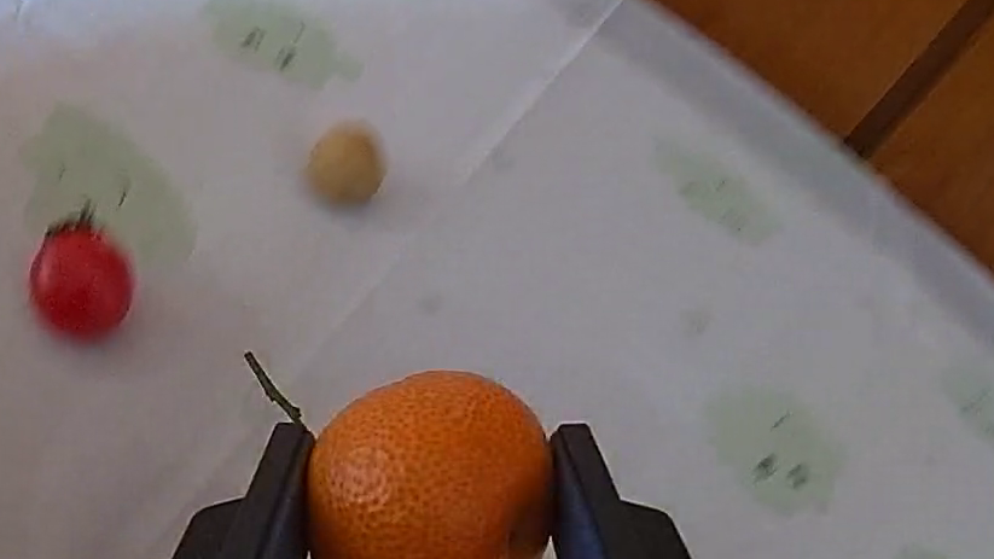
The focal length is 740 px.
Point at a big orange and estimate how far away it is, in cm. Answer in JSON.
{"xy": [429, 484], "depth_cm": 9.6}
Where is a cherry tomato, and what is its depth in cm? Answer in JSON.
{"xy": [80, 281], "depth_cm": 17.0}
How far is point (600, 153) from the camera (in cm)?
29.8
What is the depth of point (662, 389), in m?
0.238
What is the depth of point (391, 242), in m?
0.236
